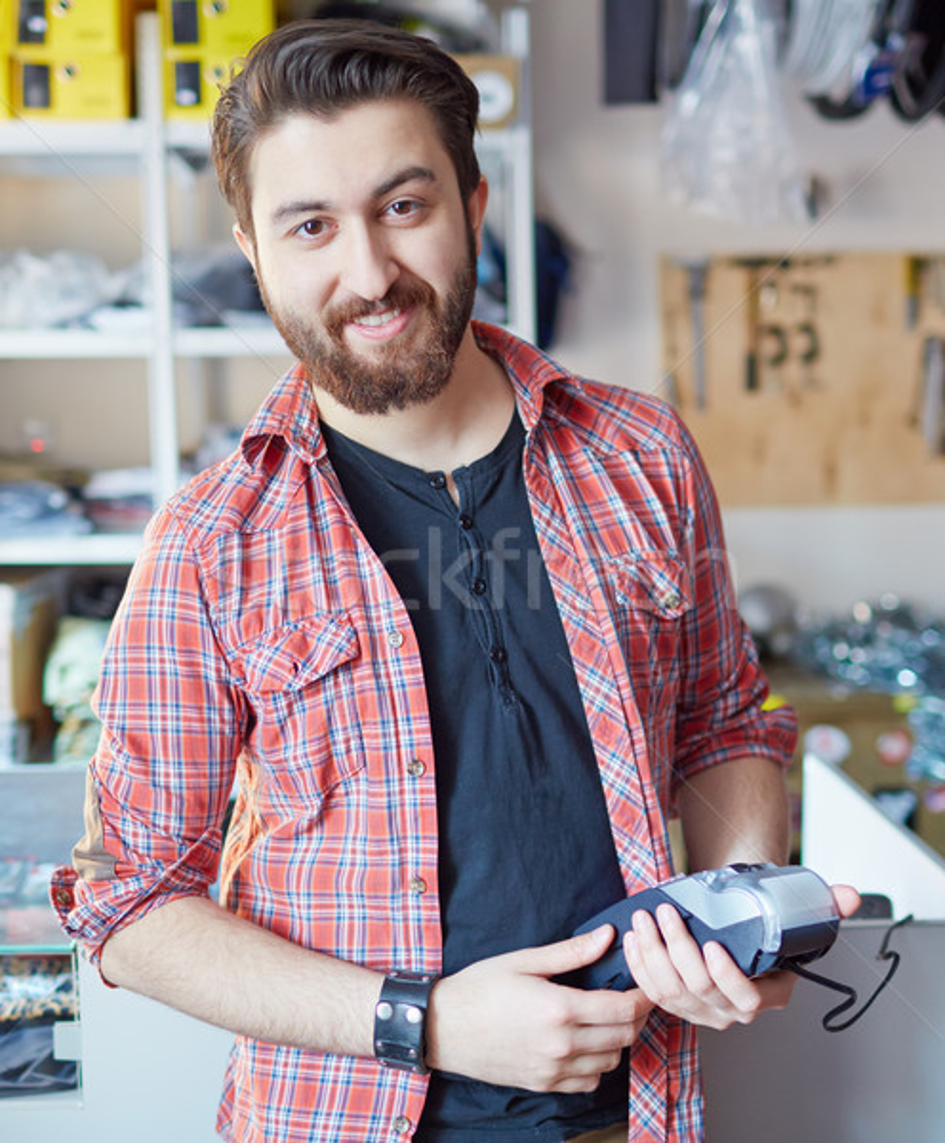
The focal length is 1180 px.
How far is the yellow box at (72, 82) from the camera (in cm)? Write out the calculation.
Edges: (12, 84), (132, 84)
Actual size: about 24.1 cm
Size in the image = 132 - 12 = 120 px
Depth = focal length * actual size / size in the image = 1180 * 24.1 / 120 = 237.0 cm
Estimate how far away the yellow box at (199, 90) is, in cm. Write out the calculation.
Edges: (163, 64), (235, 64)
Actual size: about 14.5 cm
Size in the image = 235 - 163 = 72 px
Depth = focal length * actual size / size in the image = 1180 * 14.5 / 72 = 237.6 cm
